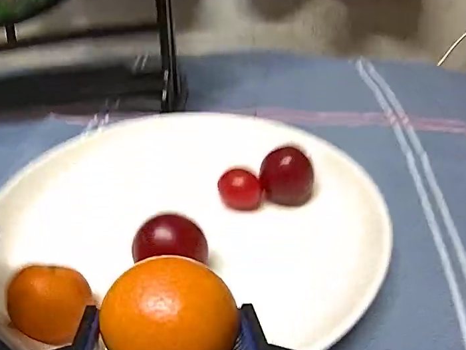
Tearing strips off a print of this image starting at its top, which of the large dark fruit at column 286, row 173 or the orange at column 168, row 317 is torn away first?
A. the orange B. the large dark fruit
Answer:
B. the large dark fruit
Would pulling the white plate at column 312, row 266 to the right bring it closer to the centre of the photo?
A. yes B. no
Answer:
B. no
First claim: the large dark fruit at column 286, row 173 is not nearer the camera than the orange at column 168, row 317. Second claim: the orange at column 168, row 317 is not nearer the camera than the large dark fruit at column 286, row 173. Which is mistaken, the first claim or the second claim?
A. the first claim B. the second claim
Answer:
B. the second claim
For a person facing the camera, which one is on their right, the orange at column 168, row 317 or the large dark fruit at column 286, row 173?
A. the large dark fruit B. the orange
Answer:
B. the orange
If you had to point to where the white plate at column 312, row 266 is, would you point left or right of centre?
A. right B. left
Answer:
A. right
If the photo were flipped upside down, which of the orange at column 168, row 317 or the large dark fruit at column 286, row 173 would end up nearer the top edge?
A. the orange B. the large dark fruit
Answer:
A. the orange
